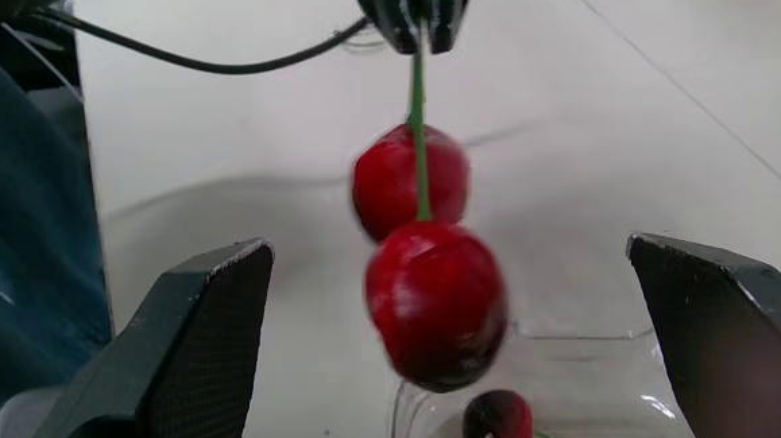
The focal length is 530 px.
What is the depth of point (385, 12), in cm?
7.9
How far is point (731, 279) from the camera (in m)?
0.071
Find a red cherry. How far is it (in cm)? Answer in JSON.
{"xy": [436, 294], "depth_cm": 8.0}
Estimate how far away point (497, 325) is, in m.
0.087
